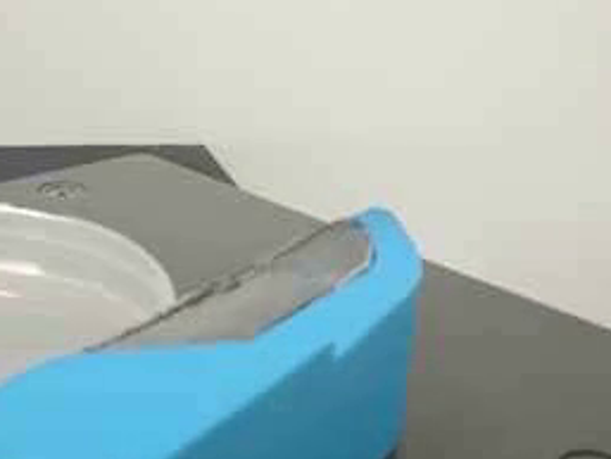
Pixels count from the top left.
Find the distance between pixel (265, 105) and the camera. Use centimetres. Just the number. 69.1
Find the distance between pixel (569, 286) and the camera. Use centimetres. Just the number. 57.1
Find the distance between pixel (514, 407) and the camera. Use centimetres. Just the number. 14.8
Find the distance between pixel (364, 20) and the camera. Use centimetres. Just the number. 63.5
